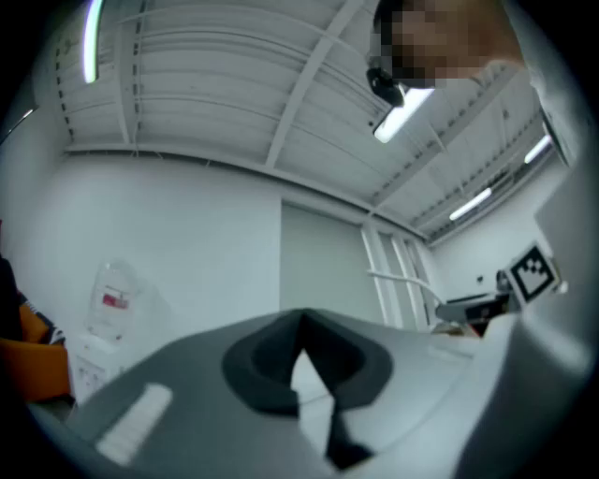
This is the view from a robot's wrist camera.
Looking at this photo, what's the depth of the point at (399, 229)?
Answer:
approximately 9.6 ft
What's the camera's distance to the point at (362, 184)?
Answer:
approximately 6.8 ft
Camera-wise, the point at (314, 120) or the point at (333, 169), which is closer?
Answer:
the point at (314, 120)
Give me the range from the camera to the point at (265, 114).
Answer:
approximately 3.7 ft
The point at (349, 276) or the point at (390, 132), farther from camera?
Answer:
the point at (349, 276)
